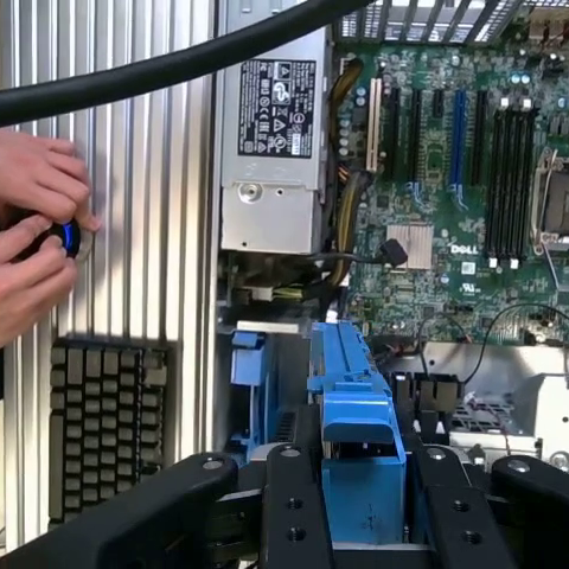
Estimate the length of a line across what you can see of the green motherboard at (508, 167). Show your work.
Physical span ~ 25.7 cm
Opposite edges: (508, 38), (508, 305)
Span in pixels = 305 - 38 = 267 px
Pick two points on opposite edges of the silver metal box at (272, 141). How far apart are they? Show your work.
Physical span ~ 7.0 cm
Opposite edges: (222, 141), (325, 141)
Span in pixels = 325 - 222 = 103 px
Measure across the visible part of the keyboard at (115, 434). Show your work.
Physical span ~ 12.0 cm
Opposite edges: (50, 433), (161, 435)
Span in pixels = sqrt((161 - 50)**2 + (435 - 433)**2) = 111 px
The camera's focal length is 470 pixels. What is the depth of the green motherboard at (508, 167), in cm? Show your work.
Depth = focal length * physical span / span in pixels = 470 * 25.7 / 267 = 45.2 cm
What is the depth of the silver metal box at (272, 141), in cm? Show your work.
Depth = focal length * physical span / span in pixels = 470 * 7.0 / 103 = 31.9 cm
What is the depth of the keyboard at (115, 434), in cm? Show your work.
Depth = focal length * physical span / span in pixels = 470 * 12.0 / 111 = 50.8 cm
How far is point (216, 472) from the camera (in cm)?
9.9
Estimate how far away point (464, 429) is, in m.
0.404
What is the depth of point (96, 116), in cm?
48.8
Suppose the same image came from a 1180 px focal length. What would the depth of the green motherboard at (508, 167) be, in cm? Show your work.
Depth = focal length * physical span / span in pixels = 1180 * 25.7 / 267 = 113.6 cm
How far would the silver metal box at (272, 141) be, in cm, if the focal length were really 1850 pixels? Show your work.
Depth = focal length * physical span / span in pixels = 1850 * 7.0 / 103 = 125.7 cm
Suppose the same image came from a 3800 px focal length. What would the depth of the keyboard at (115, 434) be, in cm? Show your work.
Depth = focal length * physical span / span in pixels = 3800 * 12.0 / 111 = 410.8 cm
